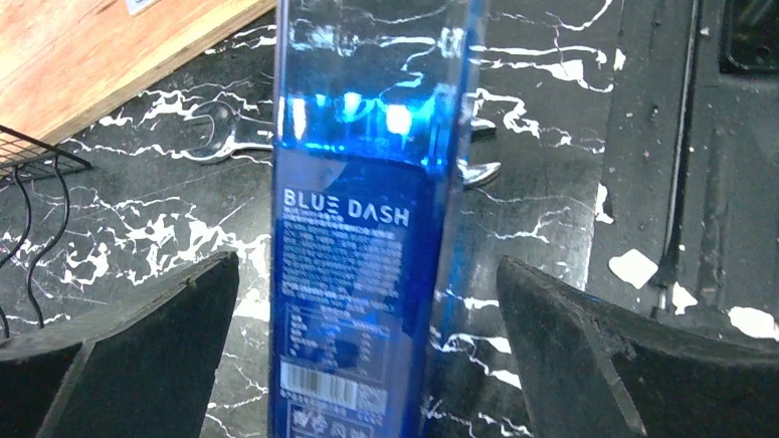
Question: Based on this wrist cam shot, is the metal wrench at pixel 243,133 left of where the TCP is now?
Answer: Yes.

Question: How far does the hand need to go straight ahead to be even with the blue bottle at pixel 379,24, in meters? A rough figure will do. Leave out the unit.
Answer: 0.03

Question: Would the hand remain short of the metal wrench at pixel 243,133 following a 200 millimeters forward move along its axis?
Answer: No.

